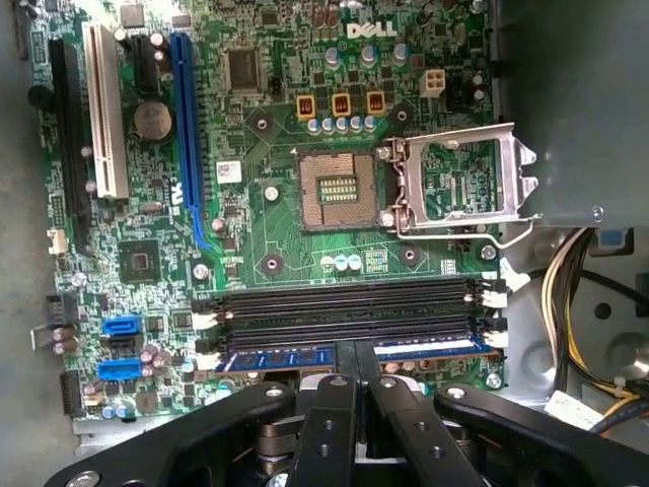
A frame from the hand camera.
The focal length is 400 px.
Find the true width of the open processor socket. (Unit: cm) Tell me briefly.
=> 3.9 centimetres or so.
What is the depth value of the ram in cm? Tell me briefly.
=> I'd say 20.0 centimetres.
How far from the camera would you say the open processor socket is in cm? Tell me briefly.
=> Somewhere near 21.4 centimetres.
